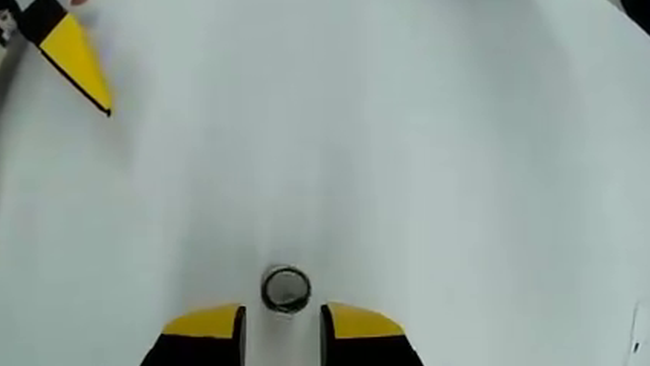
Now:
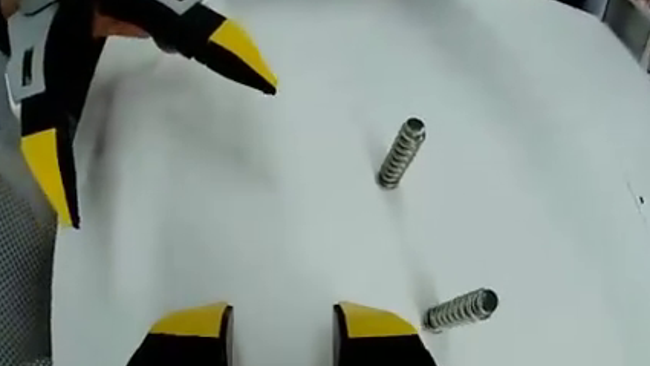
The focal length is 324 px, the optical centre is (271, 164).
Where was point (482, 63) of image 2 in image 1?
[526, 90]
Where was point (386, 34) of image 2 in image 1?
[396, 9]
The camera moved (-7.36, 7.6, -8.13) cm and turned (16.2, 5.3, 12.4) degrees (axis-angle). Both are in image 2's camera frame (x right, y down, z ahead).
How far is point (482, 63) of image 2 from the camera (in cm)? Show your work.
In image 1: (526, 90)
Lens distortion: too large to triangulate
Depth by eye ≈ 29.7 cm
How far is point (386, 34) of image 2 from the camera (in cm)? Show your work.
In image 1: (396, 9)
Lens distortion: too large to triangulate
Depth by eye ≈ 31.5 cm
